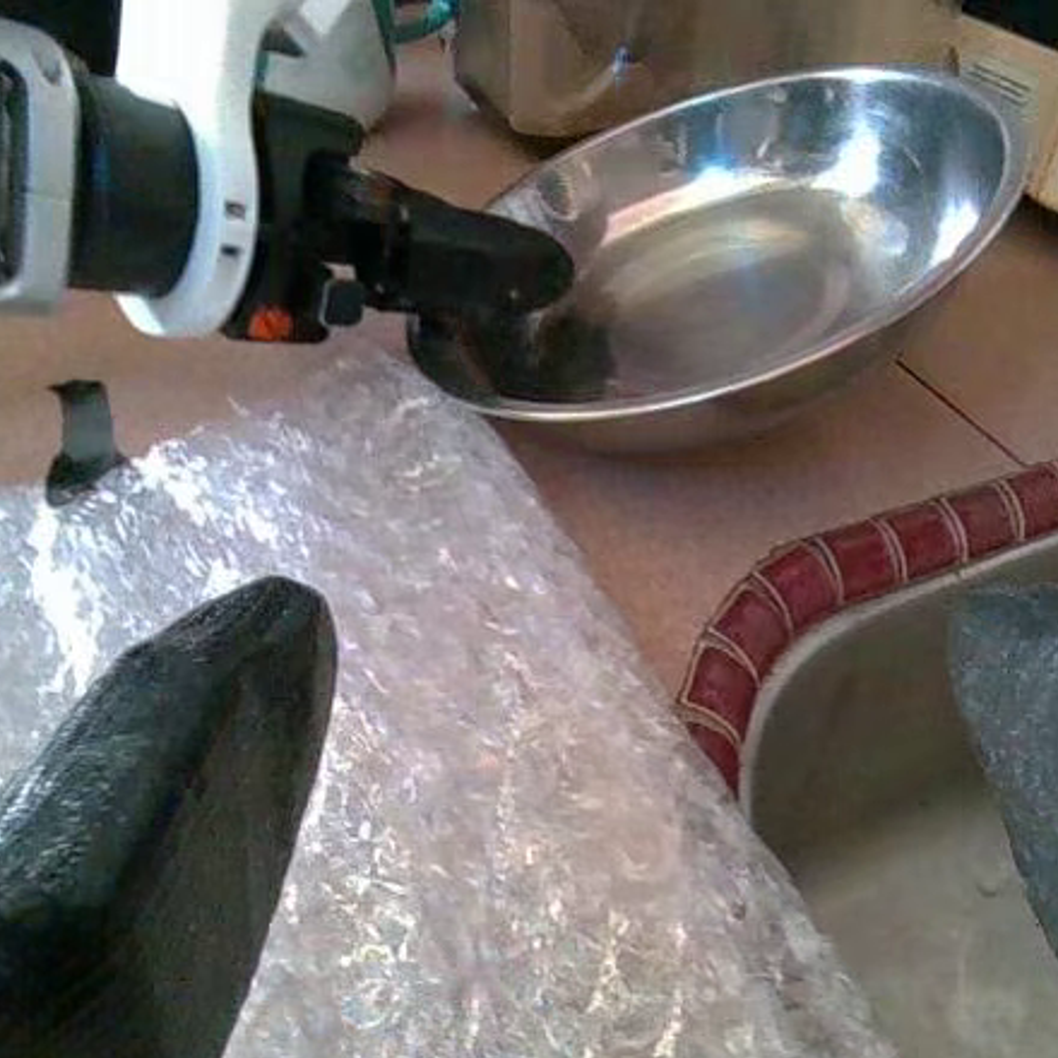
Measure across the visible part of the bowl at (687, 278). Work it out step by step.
Real size ≈ 15.3 cm
Edge pixels: (439, 385), (1011, 140)
Size in the image = √((1011 − 439)² + (385 − 140)²) = 622 px
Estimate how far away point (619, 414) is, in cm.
21.8
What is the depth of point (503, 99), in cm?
38.9
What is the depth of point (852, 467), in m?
0.261
